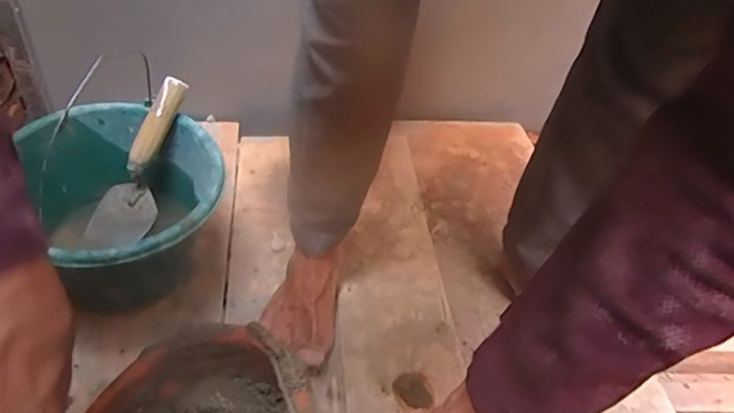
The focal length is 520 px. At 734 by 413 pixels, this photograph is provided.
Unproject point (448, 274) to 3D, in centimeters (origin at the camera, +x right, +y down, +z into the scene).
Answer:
(11.3, 9.6, 76.6)

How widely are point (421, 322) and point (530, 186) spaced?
22.3 centimetres

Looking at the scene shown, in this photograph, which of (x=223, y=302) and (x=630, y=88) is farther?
(x=223, y=302)

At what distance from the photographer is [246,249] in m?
0.744

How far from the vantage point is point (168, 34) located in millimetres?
807

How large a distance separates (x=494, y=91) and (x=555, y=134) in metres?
0.420

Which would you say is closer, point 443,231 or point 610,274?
point 610,274

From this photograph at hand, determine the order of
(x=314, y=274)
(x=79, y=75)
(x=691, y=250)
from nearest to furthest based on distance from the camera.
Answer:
(x=691, y=250)
(x=314, y=274)
(x=79, y=75)

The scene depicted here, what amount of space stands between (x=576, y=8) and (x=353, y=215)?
0.578 m

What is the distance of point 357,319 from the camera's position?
2.260 feet

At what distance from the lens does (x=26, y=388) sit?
0.258 m

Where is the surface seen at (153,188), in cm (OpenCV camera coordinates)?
(-29.4, -2.4, 68.5)

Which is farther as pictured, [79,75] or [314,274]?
[79,75]

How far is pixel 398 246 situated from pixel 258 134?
0.352 meters

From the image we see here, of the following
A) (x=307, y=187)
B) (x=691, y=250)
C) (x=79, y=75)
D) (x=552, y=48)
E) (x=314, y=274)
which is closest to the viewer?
(x=691, y=250)

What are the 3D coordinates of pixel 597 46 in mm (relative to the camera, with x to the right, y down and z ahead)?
(214, -151, 507)

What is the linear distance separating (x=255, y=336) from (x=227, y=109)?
59.6 centimetres

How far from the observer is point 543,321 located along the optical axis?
0.268 meters

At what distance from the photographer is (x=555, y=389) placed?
0.836ft

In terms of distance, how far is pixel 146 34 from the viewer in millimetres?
782

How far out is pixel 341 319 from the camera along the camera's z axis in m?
0.685

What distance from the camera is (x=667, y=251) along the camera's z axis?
0.782 feet

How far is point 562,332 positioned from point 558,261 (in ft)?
0.121
